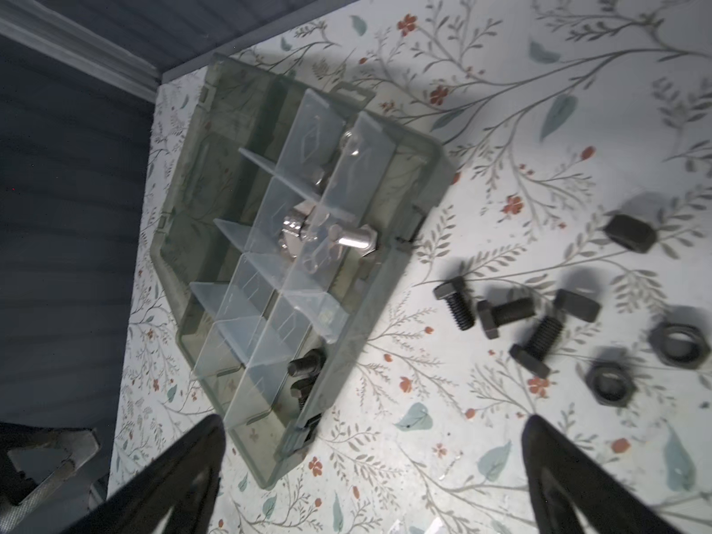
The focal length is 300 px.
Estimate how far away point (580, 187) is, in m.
0.191
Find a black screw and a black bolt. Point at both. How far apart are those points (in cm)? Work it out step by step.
Black screw: at (450, 290), depth ≈ 21.0 cm
Black bolt: at (494, 316), depth ≈ 19.9 cm
Offset across the image ≈ 3.1 cm
Depth offset = 21.0 - 19.9 = 1.1 cm
Total distance = √(offset across the image² + depth offset²) = √(3.1² + 1.1²) = 3.3 cm
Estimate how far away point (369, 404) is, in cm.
26.1
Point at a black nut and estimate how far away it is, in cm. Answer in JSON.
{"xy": [610, 382], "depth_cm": 17.6}
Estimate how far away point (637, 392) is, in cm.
17.0
